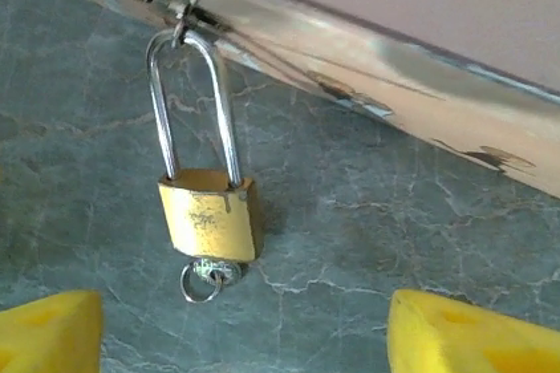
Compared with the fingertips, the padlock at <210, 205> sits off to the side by 0.4 in to the left.
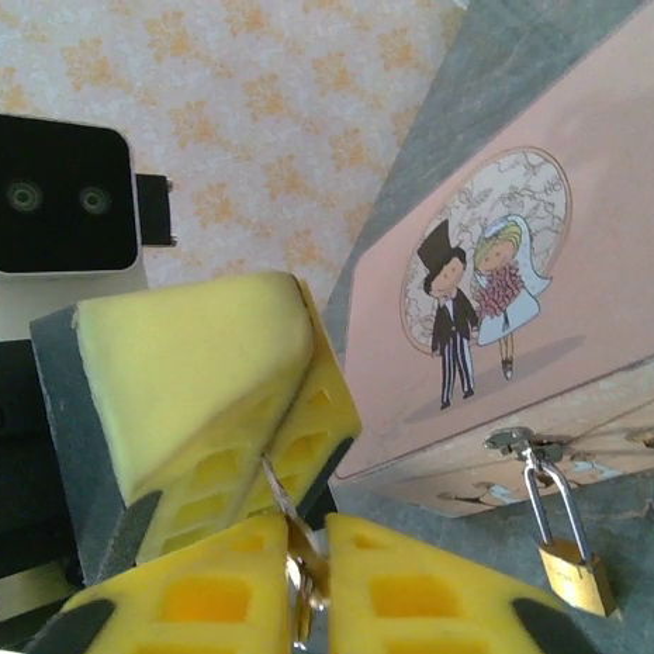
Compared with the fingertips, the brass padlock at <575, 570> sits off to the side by 4.6 in to the right.
